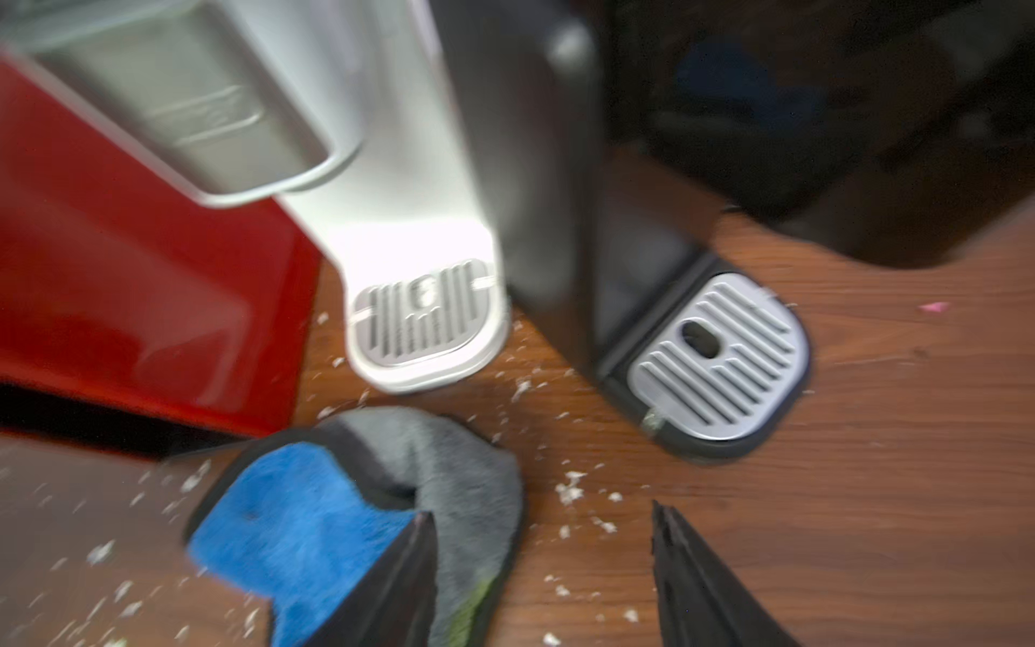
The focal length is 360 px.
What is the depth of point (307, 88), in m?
0.107
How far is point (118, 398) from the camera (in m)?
0.172
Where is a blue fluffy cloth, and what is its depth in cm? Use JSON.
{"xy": [292, 535], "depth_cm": 17.8}
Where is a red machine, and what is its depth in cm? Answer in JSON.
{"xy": [156, 293], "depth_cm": 19.6}
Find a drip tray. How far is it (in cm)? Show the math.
Pixel: (713, 376)
Opposite edges: (670, 423), (781, 303)
Span in pixels = sqrt((781 - 670)^2 + (423 - 303)^2) = 163 px
Real span: about 9.7 cm
Distance = focal length * real span / span in pixels = 360 * 9.7 / 163 = 21.4 cm
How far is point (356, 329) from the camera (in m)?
0.265
